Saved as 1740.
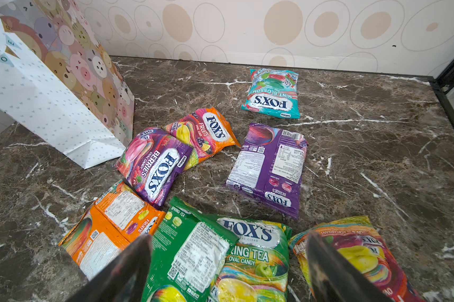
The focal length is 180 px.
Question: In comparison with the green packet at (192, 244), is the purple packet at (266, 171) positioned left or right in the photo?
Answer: right

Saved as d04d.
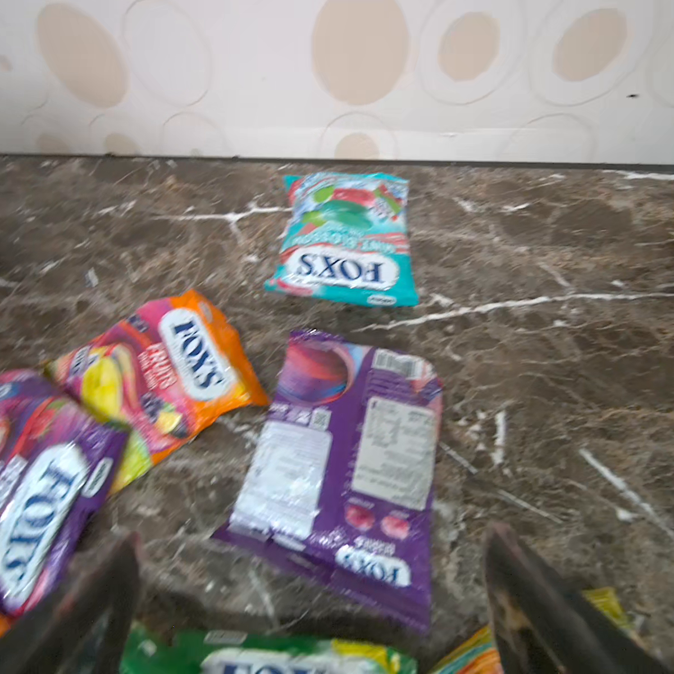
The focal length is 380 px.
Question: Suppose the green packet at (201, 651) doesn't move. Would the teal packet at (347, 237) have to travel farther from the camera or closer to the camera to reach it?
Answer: closer

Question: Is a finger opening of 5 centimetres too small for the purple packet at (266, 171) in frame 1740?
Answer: yes

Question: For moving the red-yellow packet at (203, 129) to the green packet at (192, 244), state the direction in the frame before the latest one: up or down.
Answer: down

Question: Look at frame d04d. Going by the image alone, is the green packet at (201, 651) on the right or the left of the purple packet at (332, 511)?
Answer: left

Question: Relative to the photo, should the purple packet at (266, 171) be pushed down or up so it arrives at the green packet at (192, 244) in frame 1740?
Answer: down

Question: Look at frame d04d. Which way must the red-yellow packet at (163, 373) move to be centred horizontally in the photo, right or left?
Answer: right

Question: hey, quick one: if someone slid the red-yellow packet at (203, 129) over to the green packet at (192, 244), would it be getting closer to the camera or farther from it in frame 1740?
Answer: closer

